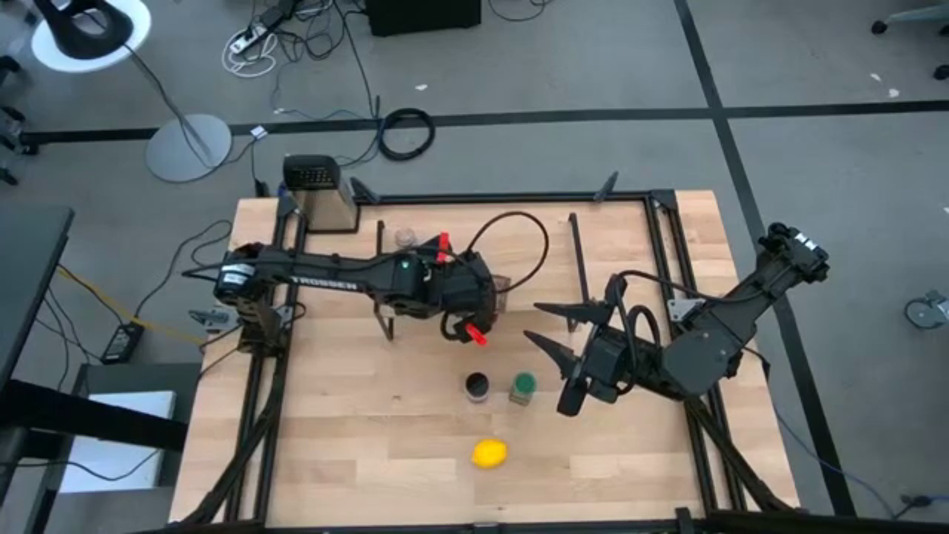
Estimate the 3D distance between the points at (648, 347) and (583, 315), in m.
0.086
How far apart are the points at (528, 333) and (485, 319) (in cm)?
19.7
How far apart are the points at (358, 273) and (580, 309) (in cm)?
30.5
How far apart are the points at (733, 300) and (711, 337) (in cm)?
13.1
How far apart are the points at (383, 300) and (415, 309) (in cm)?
4.8
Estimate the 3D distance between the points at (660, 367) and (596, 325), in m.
0.094
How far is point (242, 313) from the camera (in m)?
0.801
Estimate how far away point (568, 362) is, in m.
0.580
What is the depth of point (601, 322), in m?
0.571
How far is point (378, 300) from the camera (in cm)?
67.3
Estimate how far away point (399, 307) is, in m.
0.669
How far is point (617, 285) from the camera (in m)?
0.556
